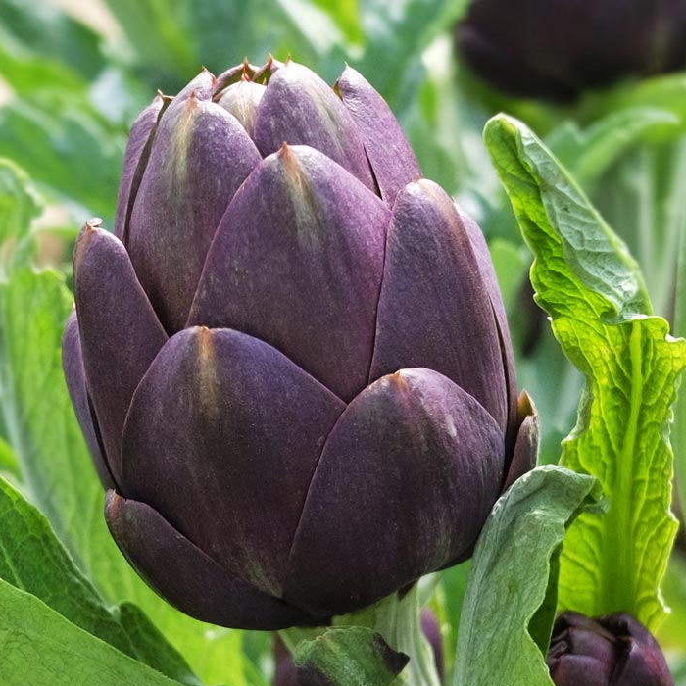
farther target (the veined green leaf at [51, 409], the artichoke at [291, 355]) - The veined green leaf.
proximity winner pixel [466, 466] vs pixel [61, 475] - Pixel [466, 466].
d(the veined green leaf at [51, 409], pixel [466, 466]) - 132 mm.
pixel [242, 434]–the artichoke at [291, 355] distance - 16 mm.
